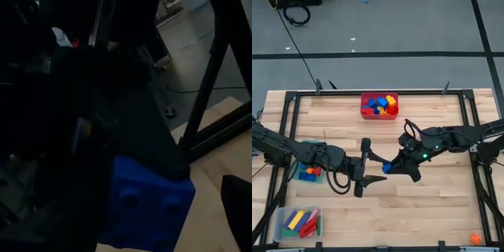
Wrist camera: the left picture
Operator: If I'm looking through this camera, how far away is the blue block seen at 145,207 (inches)?
Robot: 3.7 inches
Operator: Left or right: which way must the jaws travel to line up with the blue block seen at 145,207?
Robot: left
